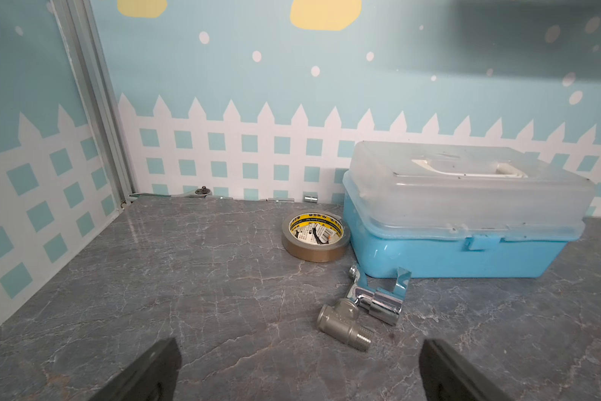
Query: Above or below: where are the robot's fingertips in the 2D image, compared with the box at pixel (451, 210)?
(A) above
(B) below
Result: (B)
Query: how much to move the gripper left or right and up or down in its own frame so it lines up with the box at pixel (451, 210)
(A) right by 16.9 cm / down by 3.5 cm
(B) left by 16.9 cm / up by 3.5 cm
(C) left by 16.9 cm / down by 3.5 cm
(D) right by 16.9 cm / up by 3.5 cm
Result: (A)
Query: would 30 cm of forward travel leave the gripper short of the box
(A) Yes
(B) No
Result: (B)
